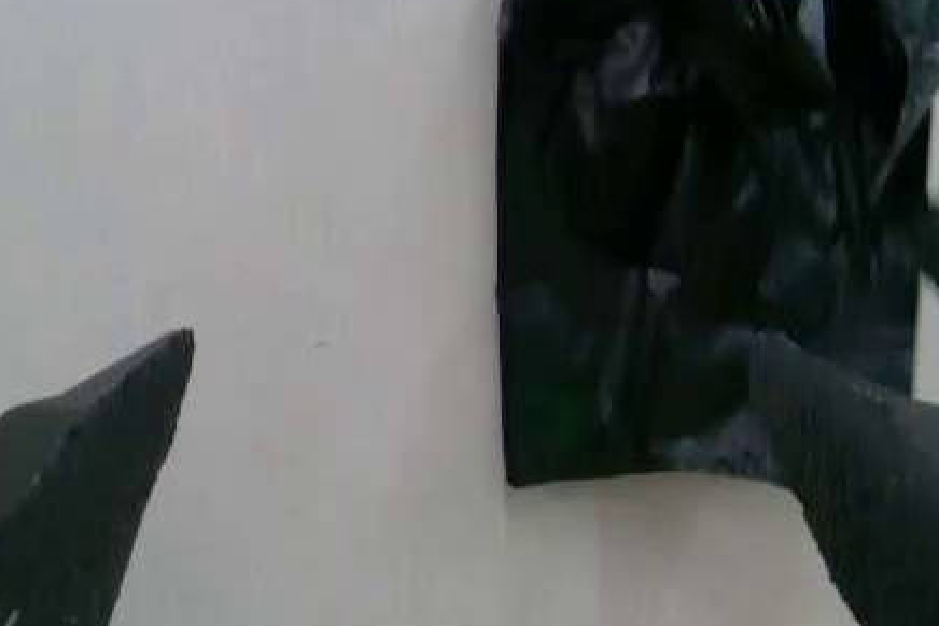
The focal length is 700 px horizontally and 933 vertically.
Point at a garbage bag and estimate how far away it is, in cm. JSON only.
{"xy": [739, 13], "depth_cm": 45.4}
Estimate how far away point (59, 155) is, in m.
0.48
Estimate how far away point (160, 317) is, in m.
0.51
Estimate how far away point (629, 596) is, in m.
0.58
